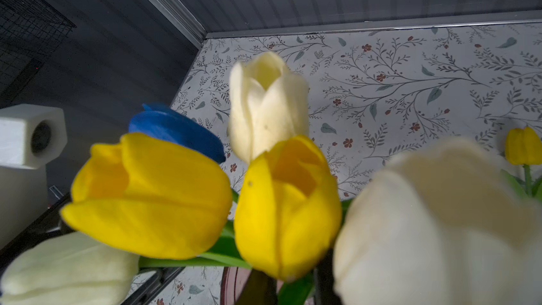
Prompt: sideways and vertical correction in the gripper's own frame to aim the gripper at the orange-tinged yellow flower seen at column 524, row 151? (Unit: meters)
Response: right: 0.264 m; down: 0.055 m

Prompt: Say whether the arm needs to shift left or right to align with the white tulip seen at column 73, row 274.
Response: left

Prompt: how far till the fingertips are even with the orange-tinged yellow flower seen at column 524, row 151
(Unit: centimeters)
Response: 15.0 cm

